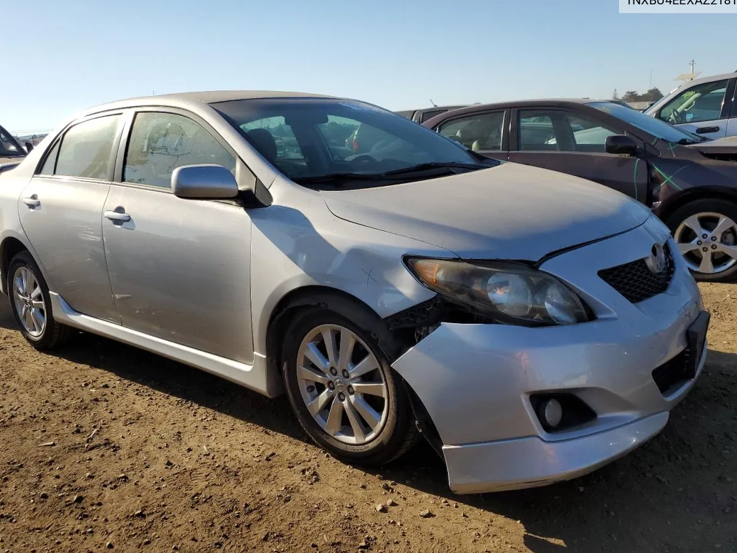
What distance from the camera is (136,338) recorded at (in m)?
3.83

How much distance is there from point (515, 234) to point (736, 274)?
12.2ft

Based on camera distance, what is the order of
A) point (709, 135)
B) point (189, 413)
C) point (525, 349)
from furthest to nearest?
point (709, 135)
point (189, 413)
point (525, 349)

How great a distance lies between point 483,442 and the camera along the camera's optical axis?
2.45 meters

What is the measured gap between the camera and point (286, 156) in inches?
130

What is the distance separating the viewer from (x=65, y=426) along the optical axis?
143 inches

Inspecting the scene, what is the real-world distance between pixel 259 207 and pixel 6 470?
5.76 ft

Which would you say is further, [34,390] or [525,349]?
[34,390]

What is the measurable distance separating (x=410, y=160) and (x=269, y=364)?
1.33m

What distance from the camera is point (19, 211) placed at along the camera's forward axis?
4509 millimetres

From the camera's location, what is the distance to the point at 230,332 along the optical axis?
10.6ft

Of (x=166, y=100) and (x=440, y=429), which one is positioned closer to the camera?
(x=440, y=429)

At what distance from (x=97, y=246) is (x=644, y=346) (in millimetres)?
2942

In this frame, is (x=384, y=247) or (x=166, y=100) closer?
(x=384, y=247)

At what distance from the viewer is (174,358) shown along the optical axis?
143 inches

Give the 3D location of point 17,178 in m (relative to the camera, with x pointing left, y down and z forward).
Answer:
(2.45, -0.69, 4.69)

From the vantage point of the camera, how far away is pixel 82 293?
13.5ft

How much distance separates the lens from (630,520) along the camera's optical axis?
254 centimetres

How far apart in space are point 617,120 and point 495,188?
3.35 metres

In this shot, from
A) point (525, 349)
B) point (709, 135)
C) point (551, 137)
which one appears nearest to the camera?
point (525, 349)

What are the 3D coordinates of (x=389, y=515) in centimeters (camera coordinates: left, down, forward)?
(-8, 95, 266)

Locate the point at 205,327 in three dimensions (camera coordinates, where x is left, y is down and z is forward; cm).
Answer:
(81, 25, 336)

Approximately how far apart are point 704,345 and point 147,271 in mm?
2749
